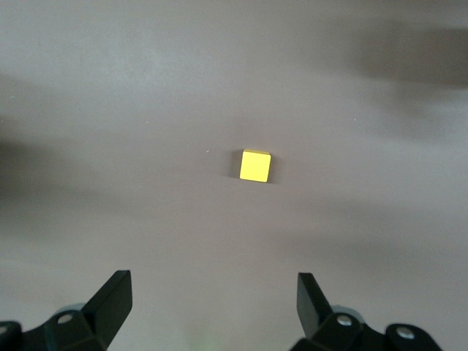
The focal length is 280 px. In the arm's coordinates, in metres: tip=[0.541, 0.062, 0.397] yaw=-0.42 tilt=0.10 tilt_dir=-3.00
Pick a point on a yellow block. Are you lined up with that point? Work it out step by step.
Yellow block: pixel (256, 161)
Where the gripper would land: (244, 176)
Offset right in the image ≈ 0.021 m
Offset up in the image ≈ 0.028 m
Image right, in the arm's axes = (cos(yaw), sin(yaw)) = (cos(-0.42), sin(-0.42)) = (0.913, -0.408)
Image up, in the arm's axes = (-sin(yaw), cos(yaw)) = (0.408, 0.913)
Move = offset right × image right + offset up × image up = 0.021 × (0.913, -0.408) + 0.028 × (0.408, 0.913) = (0.031, 0.017) m
New position = tip + move = (0.541, 0.062) + (0.031, 0.017) = (0.572, 0.079) m
Distance to move = √(0.031² + 0.017²) = 0.035 m
Lined up (within 0.02 m)? 0.035 ≥ 0.02, so no
